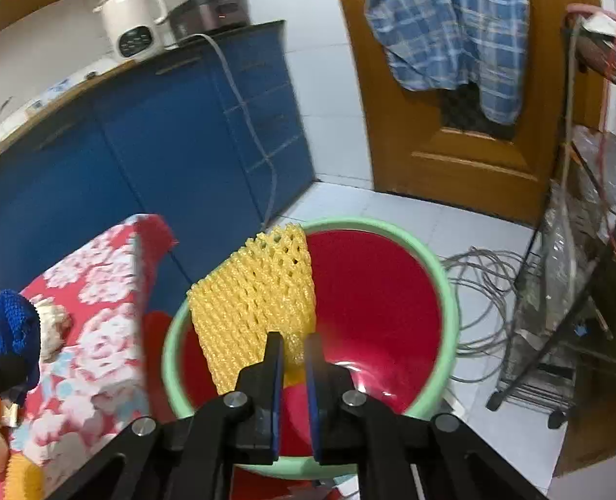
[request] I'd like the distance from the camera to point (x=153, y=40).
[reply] 66.0cm.
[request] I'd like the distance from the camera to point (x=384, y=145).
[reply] 107.8cm.
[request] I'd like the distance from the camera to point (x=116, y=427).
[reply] 16.3cm.
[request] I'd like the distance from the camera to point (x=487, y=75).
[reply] 62.1cm.
